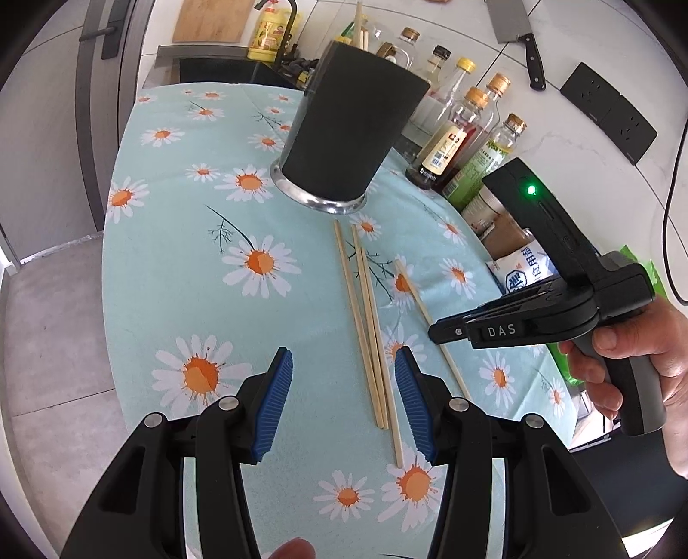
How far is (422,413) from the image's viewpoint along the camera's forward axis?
0.079m

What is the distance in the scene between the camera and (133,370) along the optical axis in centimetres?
11.6

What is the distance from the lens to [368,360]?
189 millimetres

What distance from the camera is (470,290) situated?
0.305m

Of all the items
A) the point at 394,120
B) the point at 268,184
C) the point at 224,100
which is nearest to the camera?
the point at 394,120

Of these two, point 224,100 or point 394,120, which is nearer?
point 394,120

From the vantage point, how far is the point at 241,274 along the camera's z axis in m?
0.188

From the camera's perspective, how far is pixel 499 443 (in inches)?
2.46

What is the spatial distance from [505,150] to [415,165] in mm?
159

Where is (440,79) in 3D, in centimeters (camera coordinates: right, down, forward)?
(17.9, -39.2, 36.2)

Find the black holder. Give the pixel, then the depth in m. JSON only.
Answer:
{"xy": [348, 128], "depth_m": 0.204}

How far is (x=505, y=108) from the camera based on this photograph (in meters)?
0.329

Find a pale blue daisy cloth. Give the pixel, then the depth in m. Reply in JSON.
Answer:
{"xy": [180, 266], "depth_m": 0.168}

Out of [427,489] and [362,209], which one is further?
[362,209]

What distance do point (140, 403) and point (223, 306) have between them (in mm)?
88

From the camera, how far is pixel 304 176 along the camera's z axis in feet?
0.815

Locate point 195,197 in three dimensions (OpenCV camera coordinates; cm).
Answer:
(-14.0, -8.4, 20.8)

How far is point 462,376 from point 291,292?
6.72 inches

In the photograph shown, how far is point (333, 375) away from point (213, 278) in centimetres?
10.9
